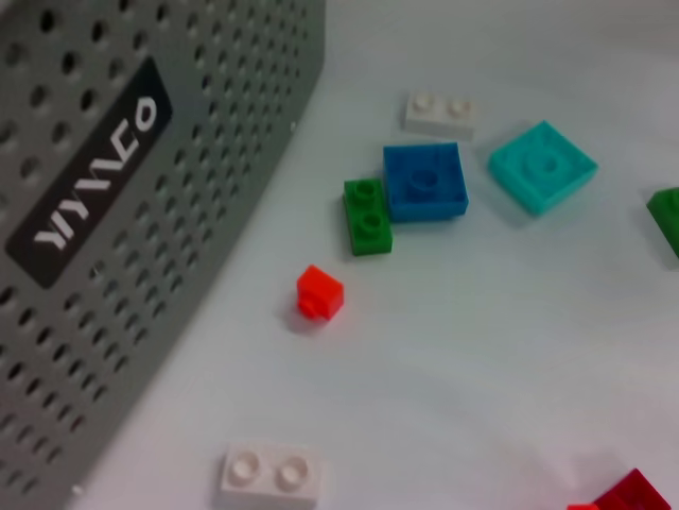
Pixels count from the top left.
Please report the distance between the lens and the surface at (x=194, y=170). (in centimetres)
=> 19.5 centimetres
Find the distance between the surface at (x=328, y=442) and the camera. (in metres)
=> 0.224 metres
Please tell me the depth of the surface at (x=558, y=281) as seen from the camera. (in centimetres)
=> 25.5 centimetres
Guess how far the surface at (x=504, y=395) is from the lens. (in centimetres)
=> 23.2 centimetres
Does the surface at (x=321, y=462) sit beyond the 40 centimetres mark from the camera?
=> No
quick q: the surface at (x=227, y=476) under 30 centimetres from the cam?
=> Yes
